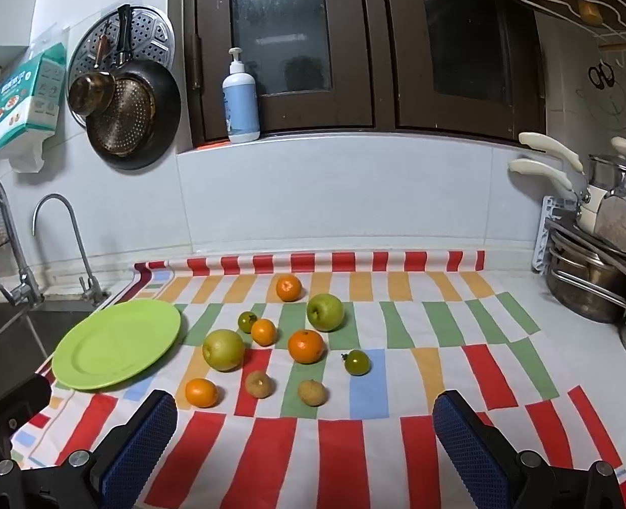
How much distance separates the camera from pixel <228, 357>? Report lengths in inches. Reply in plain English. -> The camera sees pixel <228, 357> at a depth of 12.7 in.
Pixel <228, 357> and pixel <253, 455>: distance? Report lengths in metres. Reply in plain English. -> As the crow flies, pixel <228, 357> to pixel <253, 455> is 0.121 m.
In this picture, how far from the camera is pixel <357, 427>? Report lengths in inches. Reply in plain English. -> The camera is separated from pixel <357, 427> by 10.0 in.
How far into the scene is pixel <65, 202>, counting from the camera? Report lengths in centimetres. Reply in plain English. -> The range from the camera to pixel <65, 202> is 45.9 cm.
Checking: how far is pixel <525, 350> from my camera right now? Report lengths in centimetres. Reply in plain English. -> In camera coordinates, pixel <525, 350> has a depth of 32.3 cm.
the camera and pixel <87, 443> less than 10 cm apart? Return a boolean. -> false
